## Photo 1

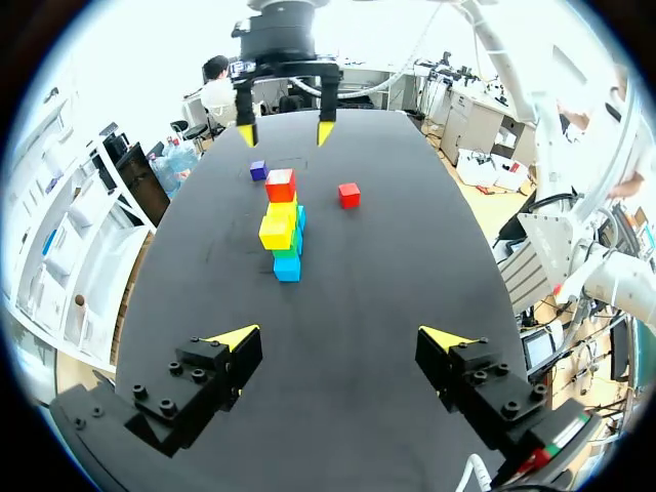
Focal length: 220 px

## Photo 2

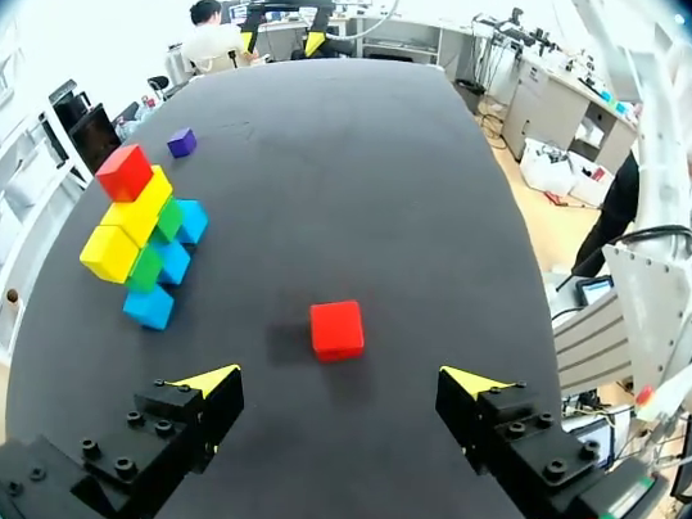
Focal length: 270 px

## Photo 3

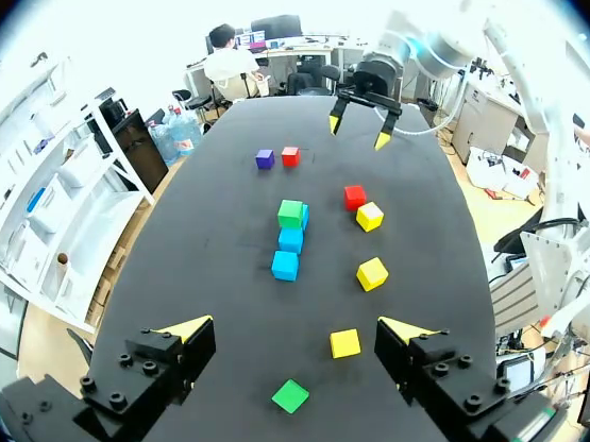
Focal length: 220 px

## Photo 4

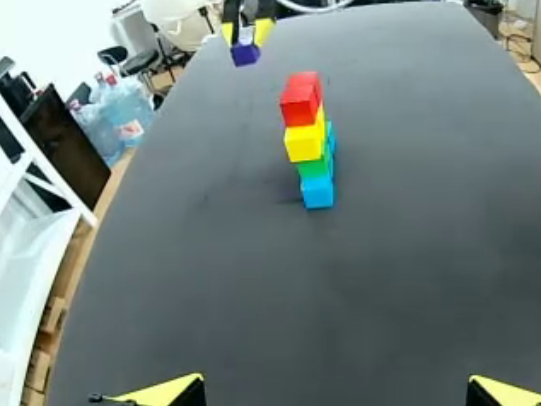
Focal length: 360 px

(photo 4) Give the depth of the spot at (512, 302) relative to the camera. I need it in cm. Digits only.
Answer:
26
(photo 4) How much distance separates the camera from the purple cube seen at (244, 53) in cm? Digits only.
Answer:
46
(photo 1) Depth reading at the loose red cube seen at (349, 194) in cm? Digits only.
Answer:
36
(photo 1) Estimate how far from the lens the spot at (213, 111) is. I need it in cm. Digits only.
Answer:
145
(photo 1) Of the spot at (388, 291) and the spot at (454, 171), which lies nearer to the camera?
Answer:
spot at (388, 291)
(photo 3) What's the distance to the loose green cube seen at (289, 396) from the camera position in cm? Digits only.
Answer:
19
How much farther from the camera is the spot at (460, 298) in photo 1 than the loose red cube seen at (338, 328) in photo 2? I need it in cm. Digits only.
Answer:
11
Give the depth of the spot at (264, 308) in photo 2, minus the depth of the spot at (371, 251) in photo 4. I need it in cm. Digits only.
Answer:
-14
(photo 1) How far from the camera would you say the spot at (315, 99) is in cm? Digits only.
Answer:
194
